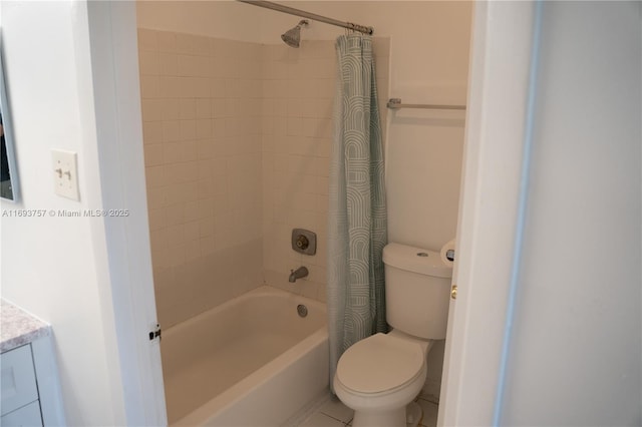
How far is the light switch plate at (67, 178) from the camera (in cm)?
117.1
